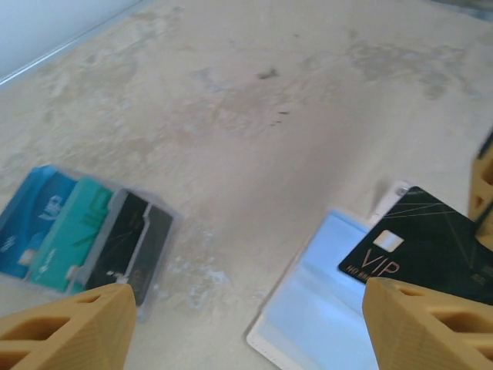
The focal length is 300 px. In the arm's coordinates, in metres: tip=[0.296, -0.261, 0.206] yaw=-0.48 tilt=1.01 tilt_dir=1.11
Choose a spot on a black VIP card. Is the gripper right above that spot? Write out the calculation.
Black VIP card: at (420, 247)
Where the gripper would land: (249, 340)
Error right in the picture ~ 0.078 m
Error up in the picture ~ 0.026 m
Picture right, in the arm's axes = (cos(yaw), sin(yaw)) = (cos(-0.48), sin(-0.48)) = (0.887, -0.462)
Picture up, in the arm's axes = (-sin(yaw), cos(yaw)) = (0.462, 0.887)
Move = error right * picture right + error up * picture up = 0.078 * (0.887, -0.462) + 0.026 * (0.462, 0.887) = (0.081, -0.013) m
Target = tip + move = (0.296, -0.261) + (0.081, -0.013) = (0.377, -0.274) m
Distance to move = sqrt(0.081**2 + (-0.013)**2) = 0.082 m
Lined up (within 0.02 m)? 0.082 >= 0.02, so no
